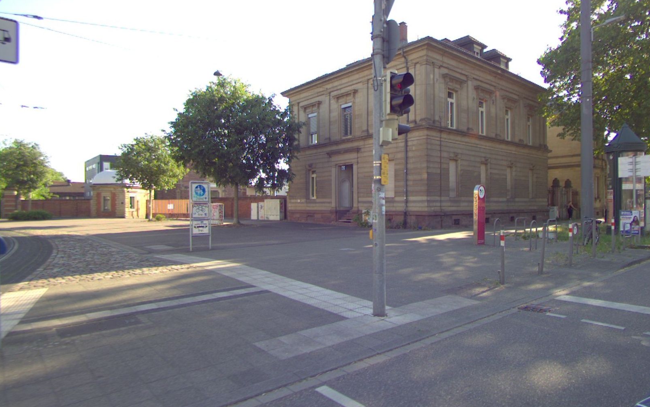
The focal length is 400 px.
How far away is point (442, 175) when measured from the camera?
72.9 feet

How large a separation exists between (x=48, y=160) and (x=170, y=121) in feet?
76.6

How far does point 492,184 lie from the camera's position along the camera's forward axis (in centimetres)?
2634

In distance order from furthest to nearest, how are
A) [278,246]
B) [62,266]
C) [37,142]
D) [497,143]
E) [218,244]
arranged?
[37,142] → [497,143] → [218,244] → [278,246] → [62,266]

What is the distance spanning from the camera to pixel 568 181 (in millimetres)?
34924

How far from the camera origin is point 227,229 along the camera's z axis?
22377 millimetres

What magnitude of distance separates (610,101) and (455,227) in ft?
46.8

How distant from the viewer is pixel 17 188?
1493 inches

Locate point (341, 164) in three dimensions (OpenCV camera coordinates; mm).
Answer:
(1101, -2562, 27248)

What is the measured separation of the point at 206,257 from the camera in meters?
11.1

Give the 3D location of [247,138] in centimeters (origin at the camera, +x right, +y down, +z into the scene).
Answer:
(-455, -369, 2366)

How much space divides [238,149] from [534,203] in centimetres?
2165

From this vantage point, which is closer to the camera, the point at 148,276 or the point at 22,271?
the point at 148,276

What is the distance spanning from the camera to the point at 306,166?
29.6 m

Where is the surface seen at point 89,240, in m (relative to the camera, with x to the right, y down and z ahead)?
(-9.97, 1.52, 17.09)

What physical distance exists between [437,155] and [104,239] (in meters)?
17.1

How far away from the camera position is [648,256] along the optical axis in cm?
1153

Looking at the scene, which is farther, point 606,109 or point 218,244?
point 606,109

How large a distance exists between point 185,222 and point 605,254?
25.2 meters

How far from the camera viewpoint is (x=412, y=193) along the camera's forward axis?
22174 mm

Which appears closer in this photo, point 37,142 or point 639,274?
point 639,274

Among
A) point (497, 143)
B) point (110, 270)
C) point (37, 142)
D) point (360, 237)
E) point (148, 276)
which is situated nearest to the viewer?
point (148, 276)

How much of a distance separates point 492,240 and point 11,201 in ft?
165
